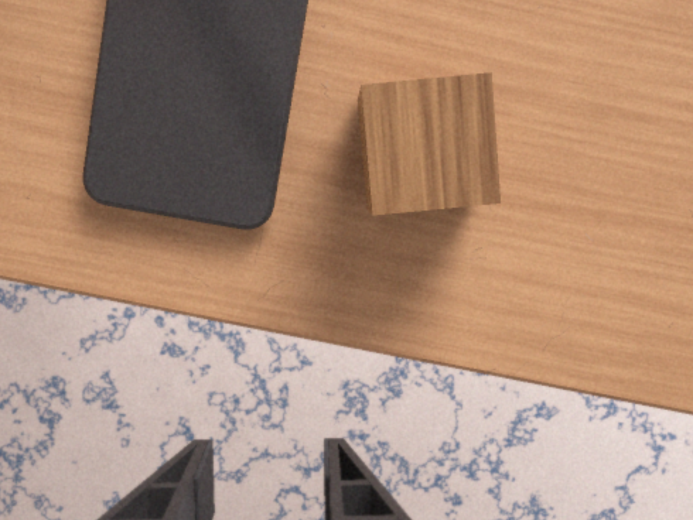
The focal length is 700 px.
Out of the spot at pixel 357,286 and the cube at 429,143, closest to the camera is the cube at 429,143.
From the viewpoint of this photo, the spot at pixel 333,142 is 29.0 cm away.
Out of the spot at pixel 583,464 and the spot at pixel 232,116, closest to the camera is the spot at pixel 232,116.
Out of the spot at pixel 620,475 and the phone at 194,102, closest to the camera is the phone at 194,102.
From the viewpoint of this photo, the spot at pixel 38,216 is 29.1 cm away.
The spot at pixel 580,180 is at a depth of 29.3 cm.
The distance separating the cube at 429,143 and the phone at 194,102 is roughly 9.8 cm.
